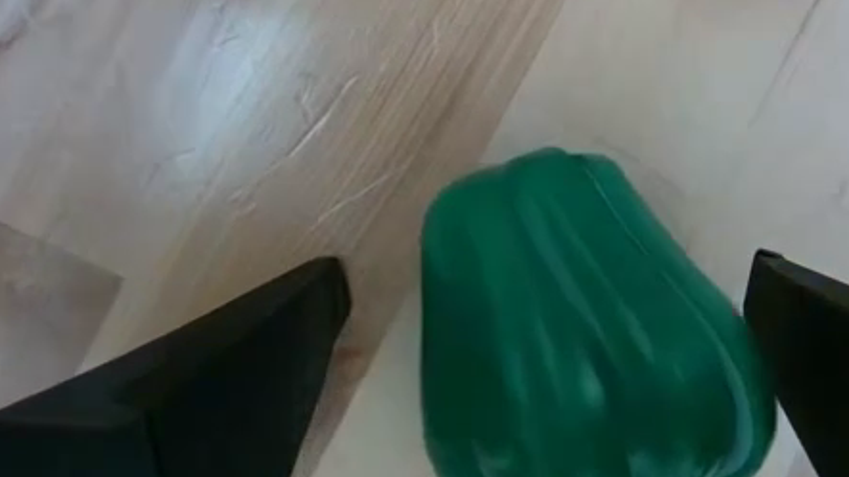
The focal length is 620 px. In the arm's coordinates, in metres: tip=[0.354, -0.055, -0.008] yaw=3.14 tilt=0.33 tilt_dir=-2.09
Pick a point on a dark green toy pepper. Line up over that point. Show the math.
Dark green toy pepper: pixel (596, 332)
Going straight down, the gripper lands at: (535, 285)
Error right in the picture ~ 0.001 m
Error up in the picture ~ 0.000 m
Picture right, in the arm's axes = (cos(yaw), sin(yaw)) = (cos(3.14), sin(3.14)) = (-1.000, 0.002)
Picture up, in the arm's axes = (-sin(yaw), cos(yaw)) = (-0.002, -1.000)
Move = error right * picture right + error up * picture up = 0.001 * (-1.000, 0.002) + 0.000 * (-0.002, -1.000) = (-0.001, 0.000) m
Target = tip + move = (0.354, -0.055) + (-0.001, 0.000) = (0.353, -0.055) m
Distance to move = sqrt((-0.001)**2 + 0.000**2) = 0.001 m
Lined up before the move (within 0.02 m)? 0.001 < 0.02, so yes
